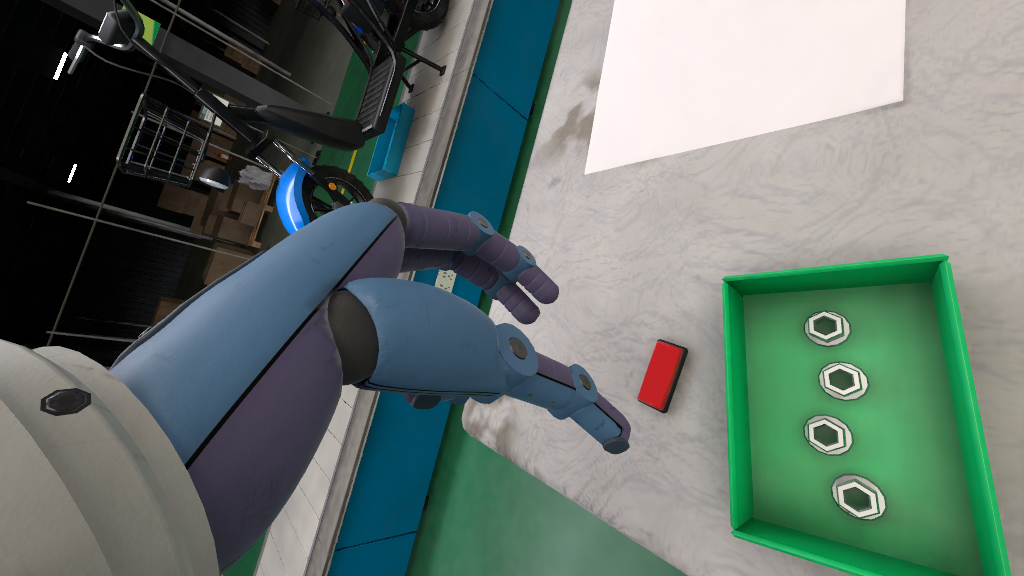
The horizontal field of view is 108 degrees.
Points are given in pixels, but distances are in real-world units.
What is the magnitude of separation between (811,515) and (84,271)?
69.298 feet

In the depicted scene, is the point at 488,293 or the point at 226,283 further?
the point at 488,293

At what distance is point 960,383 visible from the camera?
0.188m

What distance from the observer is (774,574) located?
25.1 centimetres

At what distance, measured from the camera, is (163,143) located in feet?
49.097

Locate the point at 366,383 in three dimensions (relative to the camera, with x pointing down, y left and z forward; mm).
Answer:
(23, 35, 89)

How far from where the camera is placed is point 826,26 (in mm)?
312

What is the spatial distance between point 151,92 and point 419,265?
70.617 feet

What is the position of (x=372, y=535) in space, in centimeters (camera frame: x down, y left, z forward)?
(102.3, 57.7, 153.8)

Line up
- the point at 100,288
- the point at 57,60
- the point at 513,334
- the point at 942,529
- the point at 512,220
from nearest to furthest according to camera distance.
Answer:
the point at 513,334, the point at 942,529, the point at 512,220, the point at 57,60, the point at 100,288

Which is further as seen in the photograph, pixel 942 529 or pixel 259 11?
pixel 259 11

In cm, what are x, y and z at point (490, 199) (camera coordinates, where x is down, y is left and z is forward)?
(-42.3, 10.3, 177.7)

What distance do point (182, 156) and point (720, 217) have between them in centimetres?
2115.1

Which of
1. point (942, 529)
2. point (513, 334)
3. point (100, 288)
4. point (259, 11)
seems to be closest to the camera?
point (513, 334)

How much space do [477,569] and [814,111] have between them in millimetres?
1748

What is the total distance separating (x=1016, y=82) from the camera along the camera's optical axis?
23.1 cm

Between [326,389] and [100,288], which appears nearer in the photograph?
[326,389]

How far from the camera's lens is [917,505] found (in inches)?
8.41

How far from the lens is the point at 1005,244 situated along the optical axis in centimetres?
21.8

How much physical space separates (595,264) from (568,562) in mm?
1232

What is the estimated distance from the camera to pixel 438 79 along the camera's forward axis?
1783 mm

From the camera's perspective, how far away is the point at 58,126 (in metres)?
6.532

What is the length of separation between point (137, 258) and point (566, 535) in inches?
803.24
